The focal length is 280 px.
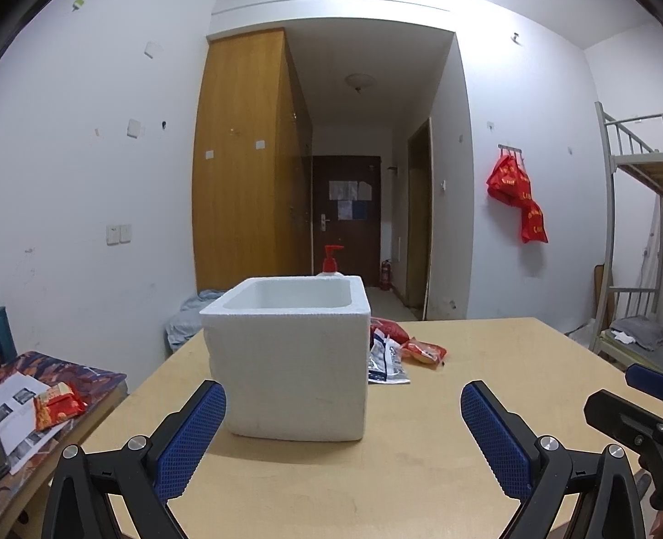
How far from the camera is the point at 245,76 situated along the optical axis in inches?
62.56

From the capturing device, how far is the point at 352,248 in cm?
431.1

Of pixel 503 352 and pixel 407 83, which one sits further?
pixel 407 83

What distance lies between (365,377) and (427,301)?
8.091ft

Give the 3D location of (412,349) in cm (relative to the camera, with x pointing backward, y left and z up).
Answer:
(-47.0, -14.3, -14.1)

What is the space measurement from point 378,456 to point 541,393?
0.963 feet

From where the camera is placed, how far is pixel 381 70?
2.251m

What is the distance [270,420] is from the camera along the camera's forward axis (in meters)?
0.278

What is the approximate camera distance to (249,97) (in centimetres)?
161.9

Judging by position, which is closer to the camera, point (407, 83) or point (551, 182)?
point (551, 182)

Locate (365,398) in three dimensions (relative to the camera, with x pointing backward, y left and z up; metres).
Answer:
(-0.268, -0.034, -0.134)

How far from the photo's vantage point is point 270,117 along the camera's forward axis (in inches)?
64.78

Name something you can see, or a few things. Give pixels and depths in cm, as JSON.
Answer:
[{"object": "pump bottle", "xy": [332, 261], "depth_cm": 56.1}, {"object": "white foam box", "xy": [291, 355], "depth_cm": 26.2}]

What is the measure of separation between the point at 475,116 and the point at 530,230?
85.5 cm

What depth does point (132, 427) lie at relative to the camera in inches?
10.60

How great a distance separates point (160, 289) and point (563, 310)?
9.340 ft

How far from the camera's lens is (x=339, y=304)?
41.1cm

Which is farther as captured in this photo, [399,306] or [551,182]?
[399,306]
